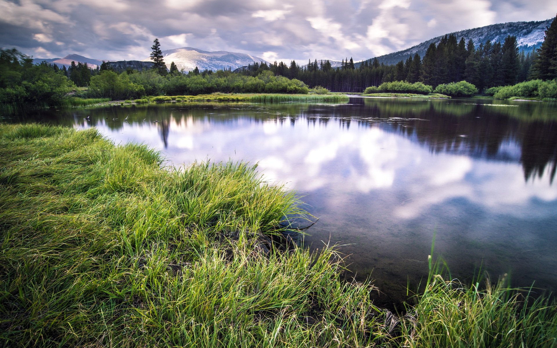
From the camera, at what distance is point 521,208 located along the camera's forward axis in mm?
4957

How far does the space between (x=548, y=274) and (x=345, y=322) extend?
8.76 feet

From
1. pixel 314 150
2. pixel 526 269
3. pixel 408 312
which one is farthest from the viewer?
pixel 314 150

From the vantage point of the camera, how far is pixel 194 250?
3062 millimetres

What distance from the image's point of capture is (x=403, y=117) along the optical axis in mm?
19938

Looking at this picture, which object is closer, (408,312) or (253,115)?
(408,312)

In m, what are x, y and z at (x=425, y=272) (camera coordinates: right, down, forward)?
(1.75, 1.17, 3.21)

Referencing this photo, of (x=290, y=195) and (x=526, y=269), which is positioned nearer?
(x=526, y=269)

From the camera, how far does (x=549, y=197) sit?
539cm

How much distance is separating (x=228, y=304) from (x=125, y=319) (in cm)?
77

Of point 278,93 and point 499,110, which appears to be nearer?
point 499,110

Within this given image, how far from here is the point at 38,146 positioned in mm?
6652

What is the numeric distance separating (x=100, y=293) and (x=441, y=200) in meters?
5.68

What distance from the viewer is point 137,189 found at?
14.1 feet

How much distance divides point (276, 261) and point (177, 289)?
118cm

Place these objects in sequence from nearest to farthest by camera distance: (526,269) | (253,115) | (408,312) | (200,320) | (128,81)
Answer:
1. (200,320)
2. (408,312)
3. (526,269)
4. (253,115)
5. (128,81)

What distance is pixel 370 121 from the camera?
59.4 feet

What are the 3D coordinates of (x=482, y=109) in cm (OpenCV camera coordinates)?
(1966, -618, 2598)

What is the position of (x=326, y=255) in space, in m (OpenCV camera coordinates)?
(0.55, 0.93, 3.07)

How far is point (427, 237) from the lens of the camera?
13.0 ft

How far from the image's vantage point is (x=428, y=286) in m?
2.39

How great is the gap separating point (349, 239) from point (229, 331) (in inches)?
96.8

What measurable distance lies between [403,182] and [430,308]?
4.61m
